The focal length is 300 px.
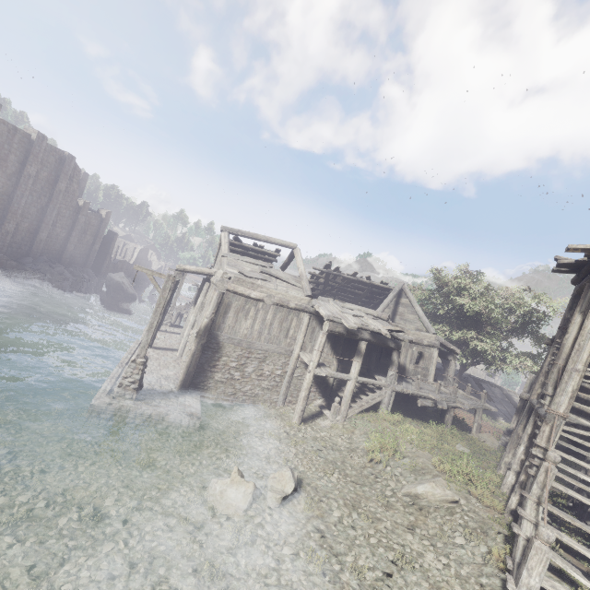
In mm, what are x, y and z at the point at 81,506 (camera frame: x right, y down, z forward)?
(-4954, 4911, 6848)

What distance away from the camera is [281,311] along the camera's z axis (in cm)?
1562

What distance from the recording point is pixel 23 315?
64.0ft

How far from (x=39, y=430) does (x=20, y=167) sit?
102 feet

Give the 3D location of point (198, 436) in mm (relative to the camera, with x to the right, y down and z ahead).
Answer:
(-3679, 5404, 11266)

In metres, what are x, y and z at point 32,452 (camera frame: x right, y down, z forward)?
(-7.31, 4.38, 8.22)

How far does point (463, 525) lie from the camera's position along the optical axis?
810 centimetres

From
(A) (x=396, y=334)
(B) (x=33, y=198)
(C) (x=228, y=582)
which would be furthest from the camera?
(B) (x=33, y=198)

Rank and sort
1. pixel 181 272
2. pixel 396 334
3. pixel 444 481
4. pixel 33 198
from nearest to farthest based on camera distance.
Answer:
pixel 444 481, pixel 396 334, pixel 181 272, pixel 33 198

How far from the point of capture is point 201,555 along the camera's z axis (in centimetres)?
632

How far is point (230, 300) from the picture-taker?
14680mm

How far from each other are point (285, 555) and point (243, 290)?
10383 millimetres

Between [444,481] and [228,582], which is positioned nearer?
[228,582]

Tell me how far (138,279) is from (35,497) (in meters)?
63.3

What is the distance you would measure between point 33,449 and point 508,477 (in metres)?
15.3

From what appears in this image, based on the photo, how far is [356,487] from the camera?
9727 millimetres

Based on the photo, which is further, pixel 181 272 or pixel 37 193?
pixel 37 193

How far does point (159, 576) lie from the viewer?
5.70 meters

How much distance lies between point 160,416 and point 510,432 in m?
19.7

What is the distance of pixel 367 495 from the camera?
9344 millimetres

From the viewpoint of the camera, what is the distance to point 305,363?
53.2 feet

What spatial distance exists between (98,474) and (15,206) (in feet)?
108

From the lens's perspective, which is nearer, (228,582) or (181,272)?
(228,582)
